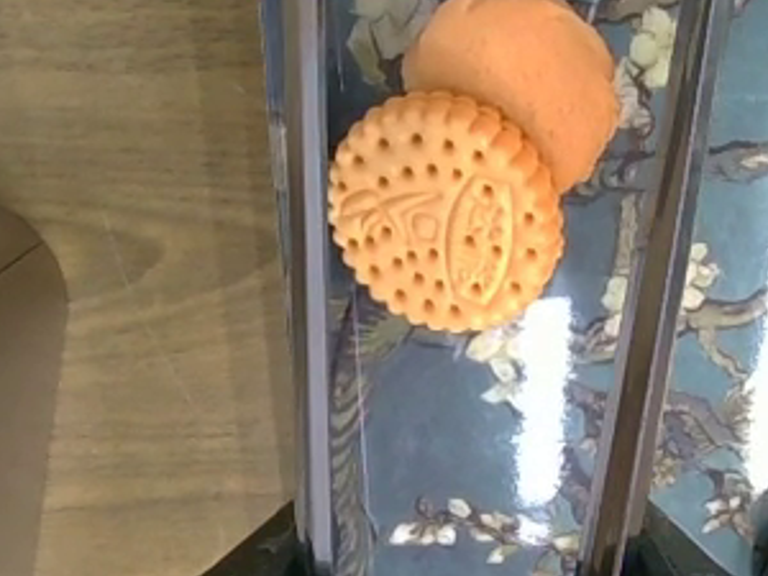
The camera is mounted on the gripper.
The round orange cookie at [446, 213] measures 46 mm across.
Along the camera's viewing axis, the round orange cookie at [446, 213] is 190 mm out.
